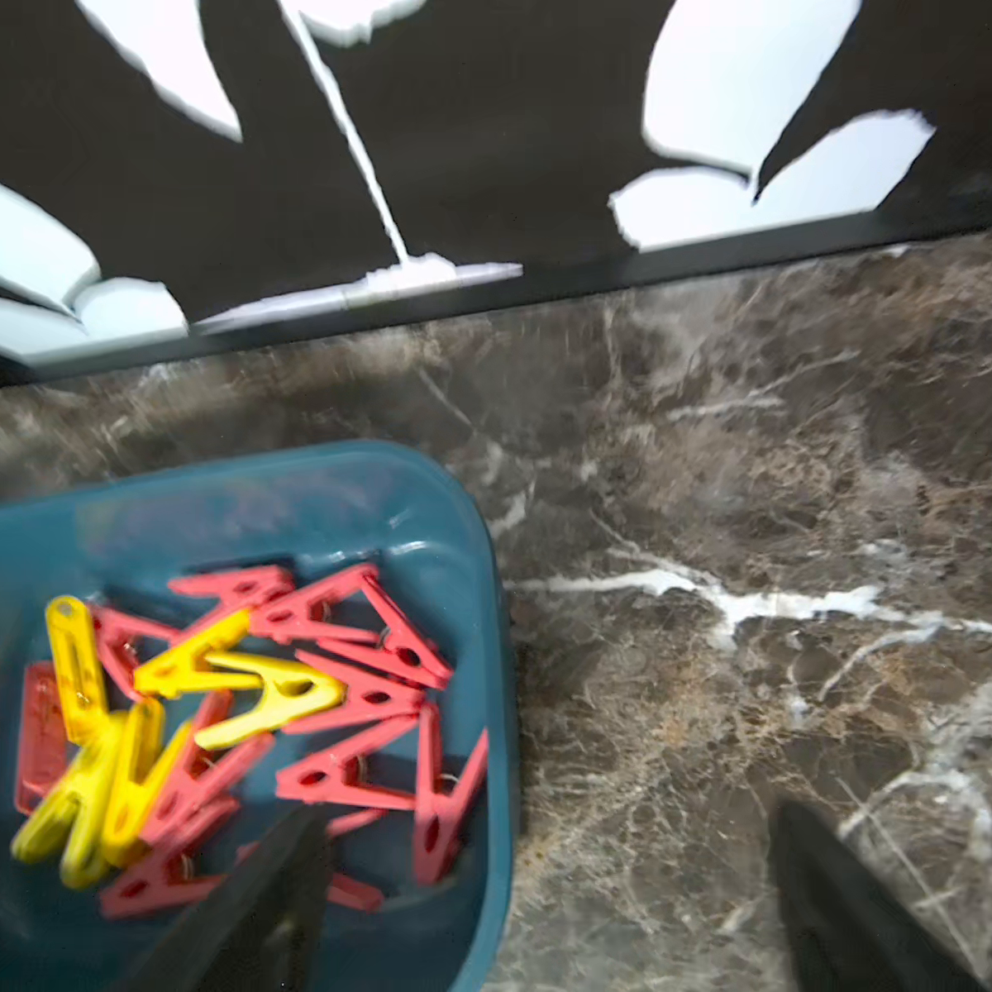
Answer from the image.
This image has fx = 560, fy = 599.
[INFO] the shallow teal plastic storage box located at (307, 497) left or right of hand: left
[INFO] the shallow teal plastic storage box located at (307, 497) depth along approach from fingertips (inches): 5
